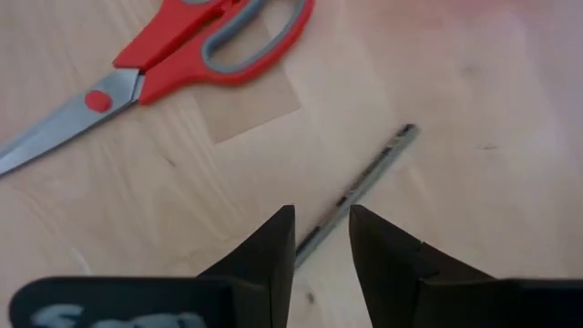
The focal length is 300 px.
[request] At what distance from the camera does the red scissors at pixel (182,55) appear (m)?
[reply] 0.137
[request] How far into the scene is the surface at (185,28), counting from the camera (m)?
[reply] 0.137
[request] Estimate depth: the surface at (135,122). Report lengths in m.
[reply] 0.142
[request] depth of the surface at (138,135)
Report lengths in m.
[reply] 0.142
